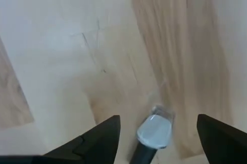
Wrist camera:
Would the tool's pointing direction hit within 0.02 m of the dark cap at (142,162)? No
